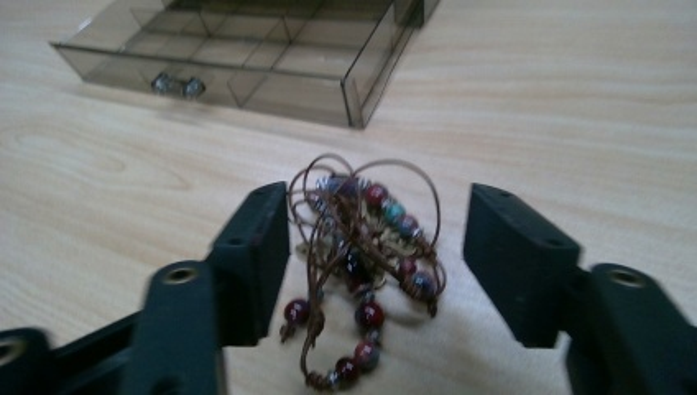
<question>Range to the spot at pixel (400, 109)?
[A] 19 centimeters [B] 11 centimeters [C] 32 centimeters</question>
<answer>A</answer>
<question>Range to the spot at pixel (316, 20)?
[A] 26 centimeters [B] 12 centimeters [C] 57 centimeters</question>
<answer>A</answer>
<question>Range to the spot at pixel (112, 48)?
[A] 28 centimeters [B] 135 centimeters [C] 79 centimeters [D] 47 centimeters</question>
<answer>A</answer>
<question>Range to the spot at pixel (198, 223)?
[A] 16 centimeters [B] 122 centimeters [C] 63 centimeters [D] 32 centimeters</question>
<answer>A</answer>
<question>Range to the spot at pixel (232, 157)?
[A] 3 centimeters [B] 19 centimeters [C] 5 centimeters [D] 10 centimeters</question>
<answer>B</answer>
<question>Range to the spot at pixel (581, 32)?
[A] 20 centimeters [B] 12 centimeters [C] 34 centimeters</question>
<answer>A</answer>
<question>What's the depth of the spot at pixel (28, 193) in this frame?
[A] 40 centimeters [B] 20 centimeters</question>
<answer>B</answer>
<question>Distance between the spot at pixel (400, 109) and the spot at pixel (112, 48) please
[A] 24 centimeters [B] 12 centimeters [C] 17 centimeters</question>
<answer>A</answer>
